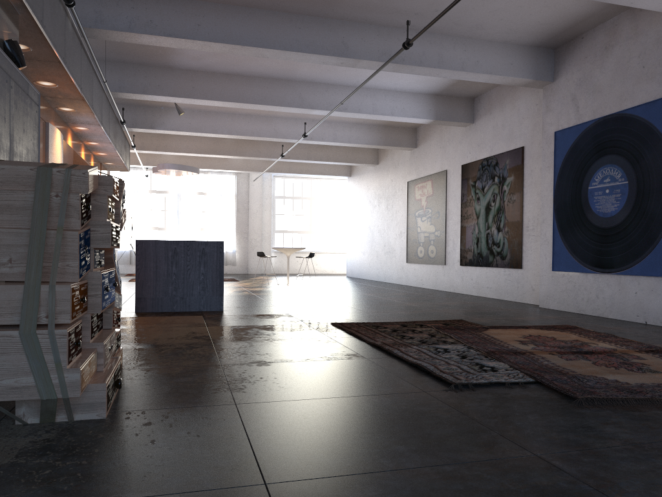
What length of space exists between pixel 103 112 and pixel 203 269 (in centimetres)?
323

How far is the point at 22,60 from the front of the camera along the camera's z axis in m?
4.33

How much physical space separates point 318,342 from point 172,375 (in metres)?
1.71

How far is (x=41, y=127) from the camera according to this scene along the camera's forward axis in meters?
7.05

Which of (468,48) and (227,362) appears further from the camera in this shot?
(468,48)

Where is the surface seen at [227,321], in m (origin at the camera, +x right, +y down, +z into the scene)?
(-1.50, 0.71, 6.73)

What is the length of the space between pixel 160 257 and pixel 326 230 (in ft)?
49.9

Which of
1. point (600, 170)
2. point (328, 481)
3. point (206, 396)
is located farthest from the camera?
point (600, 170)

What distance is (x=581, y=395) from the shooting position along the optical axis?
321cm

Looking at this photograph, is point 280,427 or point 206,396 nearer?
point 280,427

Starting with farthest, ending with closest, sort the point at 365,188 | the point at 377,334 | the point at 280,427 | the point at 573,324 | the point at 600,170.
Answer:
1. the point at 365,188
2. the point at 600,170
3. the point at 573,324
4. the point at 377,334
5. the point at 280,427

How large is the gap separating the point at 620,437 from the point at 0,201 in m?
3.07

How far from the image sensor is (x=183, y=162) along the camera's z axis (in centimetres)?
1821

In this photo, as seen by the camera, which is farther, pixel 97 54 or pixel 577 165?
pixel 97 54

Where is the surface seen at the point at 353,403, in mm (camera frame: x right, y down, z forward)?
(-11, 773, 3110)

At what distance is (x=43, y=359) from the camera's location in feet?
8.14

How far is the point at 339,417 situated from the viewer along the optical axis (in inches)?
112

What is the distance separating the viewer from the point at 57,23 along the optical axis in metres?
5.54

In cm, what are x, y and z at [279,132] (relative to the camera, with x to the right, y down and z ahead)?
(-177, -300, 1334)

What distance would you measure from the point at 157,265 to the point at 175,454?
573 centimetres

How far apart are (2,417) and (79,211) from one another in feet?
3.48

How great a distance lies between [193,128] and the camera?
12.8 meters

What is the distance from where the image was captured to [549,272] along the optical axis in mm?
8819
